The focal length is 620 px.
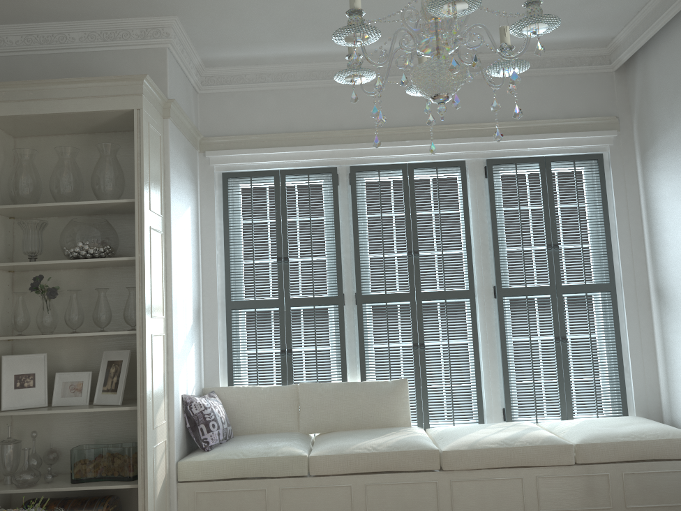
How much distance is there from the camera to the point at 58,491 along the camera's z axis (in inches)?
130

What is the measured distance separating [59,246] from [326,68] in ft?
7.67

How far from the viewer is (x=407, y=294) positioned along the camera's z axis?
4.51m

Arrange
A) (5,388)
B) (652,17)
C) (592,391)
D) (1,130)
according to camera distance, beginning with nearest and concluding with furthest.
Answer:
(5,388)
(1,130)
(652,17)
(592,391)

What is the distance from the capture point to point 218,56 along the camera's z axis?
448 centimetres

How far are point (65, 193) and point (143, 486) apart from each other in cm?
170

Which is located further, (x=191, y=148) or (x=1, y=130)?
(x=191, y=148)

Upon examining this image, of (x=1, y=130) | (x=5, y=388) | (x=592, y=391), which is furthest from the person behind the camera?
(x=592, y=391)

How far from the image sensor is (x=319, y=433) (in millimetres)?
4320

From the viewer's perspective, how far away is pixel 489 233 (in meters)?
4.62

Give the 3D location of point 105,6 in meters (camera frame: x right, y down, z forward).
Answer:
(-1.41, -1.50, 3.71)

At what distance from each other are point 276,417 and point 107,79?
242 cm

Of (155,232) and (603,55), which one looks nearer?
(155,232)

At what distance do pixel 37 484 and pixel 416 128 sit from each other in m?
3.38

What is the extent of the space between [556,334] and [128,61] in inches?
136

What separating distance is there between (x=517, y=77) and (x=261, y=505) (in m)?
2.97

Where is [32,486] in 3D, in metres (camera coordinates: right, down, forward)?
(-1.67, 1.25, 3.35)

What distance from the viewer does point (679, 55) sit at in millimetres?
3964

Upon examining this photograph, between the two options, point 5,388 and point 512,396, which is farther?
point 512,396

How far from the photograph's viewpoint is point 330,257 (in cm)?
462

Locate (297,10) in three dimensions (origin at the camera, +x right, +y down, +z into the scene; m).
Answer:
(-0.27, -1.54, 3.87)

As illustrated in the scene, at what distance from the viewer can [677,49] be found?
3.98 m

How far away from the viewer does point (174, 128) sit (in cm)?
399
